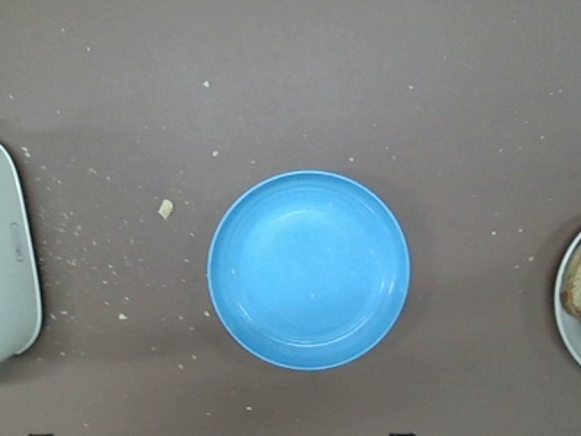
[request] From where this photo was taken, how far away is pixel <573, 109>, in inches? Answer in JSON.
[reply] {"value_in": 22.6}
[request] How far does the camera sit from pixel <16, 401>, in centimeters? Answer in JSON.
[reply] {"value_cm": 57.8}
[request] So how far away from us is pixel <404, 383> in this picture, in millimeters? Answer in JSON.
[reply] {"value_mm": 588}
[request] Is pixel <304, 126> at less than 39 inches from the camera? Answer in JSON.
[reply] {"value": true}
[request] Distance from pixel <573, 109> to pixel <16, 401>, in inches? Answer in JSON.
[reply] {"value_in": 25.6}
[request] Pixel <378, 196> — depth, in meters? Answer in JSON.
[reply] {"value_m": 0.576}
